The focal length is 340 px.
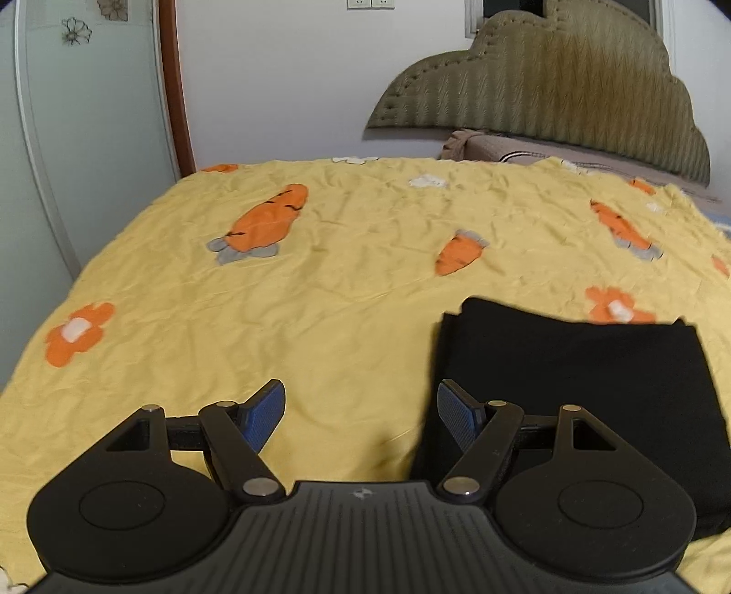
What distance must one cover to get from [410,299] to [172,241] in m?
0.33

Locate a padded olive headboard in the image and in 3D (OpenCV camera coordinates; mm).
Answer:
(548,92), at (762, -868, 1045)

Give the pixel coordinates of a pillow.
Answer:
[525,152]

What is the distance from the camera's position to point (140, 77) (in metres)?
0.82

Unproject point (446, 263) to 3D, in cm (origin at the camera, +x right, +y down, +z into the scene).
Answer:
(9.2, -4.5, 36.8)

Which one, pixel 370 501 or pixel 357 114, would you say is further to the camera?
pixel 357 114

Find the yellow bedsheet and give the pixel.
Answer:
(320,297)

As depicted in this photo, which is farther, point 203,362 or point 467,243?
point 467,243

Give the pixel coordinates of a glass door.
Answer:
(68, 137)

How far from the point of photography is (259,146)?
48.37 inches

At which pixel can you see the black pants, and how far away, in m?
(575, 388), 0.215 m

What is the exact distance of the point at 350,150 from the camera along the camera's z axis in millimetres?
1259

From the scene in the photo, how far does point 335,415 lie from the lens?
0.22 m

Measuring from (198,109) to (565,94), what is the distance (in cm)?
151.4

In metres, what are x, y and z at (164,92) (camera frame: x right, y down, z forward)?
(-0.773, -0.824, 0.978)

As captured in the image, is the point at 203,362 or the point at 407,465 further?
the point at 203,362

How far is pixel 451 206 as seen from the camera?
1.570 ft

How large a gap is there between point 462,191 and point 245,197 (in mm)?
355

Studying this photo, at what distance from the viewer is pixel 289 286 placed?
33.0 cm

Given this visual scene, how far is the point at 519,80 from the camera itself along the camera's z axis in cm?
102.9

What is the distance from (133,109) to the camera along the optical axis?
32.93 inches

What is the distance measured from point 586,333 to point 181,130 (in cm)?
145.2
